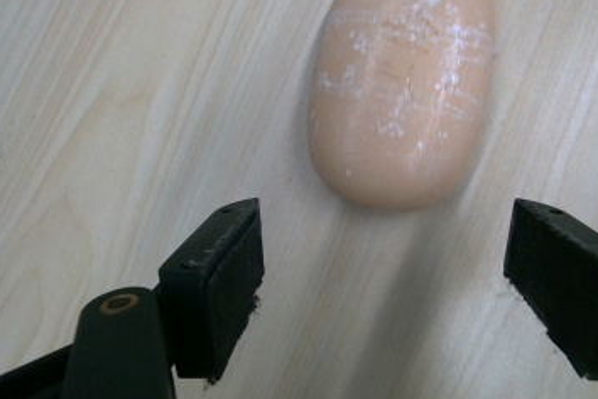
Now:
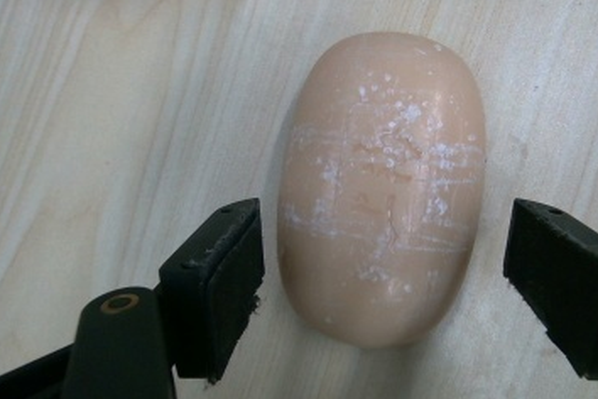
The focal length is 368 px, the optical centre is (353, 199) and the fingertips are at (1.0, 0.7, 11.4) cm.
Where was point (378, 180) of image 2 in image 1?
[400, 51]
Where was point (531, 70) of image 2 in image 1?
out of view
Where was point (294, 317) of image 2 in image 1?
[316, 188]
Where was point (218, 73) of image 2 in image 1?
out of view
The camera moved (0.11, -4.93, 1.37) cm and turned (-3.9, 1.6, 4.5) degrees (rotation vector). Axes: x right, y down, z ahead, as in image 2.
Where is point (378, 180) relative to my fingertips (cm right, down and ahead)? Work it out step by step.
Match in image 1: (400, 51)
Lens distortion: small
With the camera's turn undone = (400, 51) rotated by (3.9, -1.6, -4.5) degrees = (378, 19)
Parallax in y = 19 - 180 = -161 px
Pixels from centre = 19 - 199 = -180 px
Depth = (focal length * move down - pixels from centre * move ahead) / parallax = (368 * (-4.93) - (-180) * 1.37) / (-161) = (-1814.24 - (-246.6)) / (-161) = -1567.64 / (-161) = 9.7 cm
Right of the camera = (x - centre x) * depth / focal length = (378 - 353) * 9.7 / 368 = 0.7 cm
Down from the camera = (y - centre y) * depth / focal length = (180 - 199) * 9.7 / 368 = -0.5 cm
From the fingertips = (right, down, depth) - fingertips = (0.7, -0.5, 9.7) - (1.0, 0.7, 11.4) = (-0.3, -1.2, -1.7) cm
Would closing now pinch that exact spot? maybe
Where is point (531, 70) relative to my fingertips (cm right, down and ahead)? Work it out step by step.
Match in image 1: out of view, so can't triangulate
Depth by eye: about 12.2 cm
Right of the camera = (x - centre x) * depth / focal length = (531 - 353) * 12.2 / 368 = 5.9 cm
Down from the camera = (y - centre y) * depth / focal length = (70 - 199) * 12.2 / 368 = -4.3 cm
From the fingertips = (right, down, depth) - fingertips = (5.9, -4.3, 12.2) - (1.0, 0.7, 11.4) = (4.9, -5.0, 0.8) cm
Would closing now pinch that exact spot? no
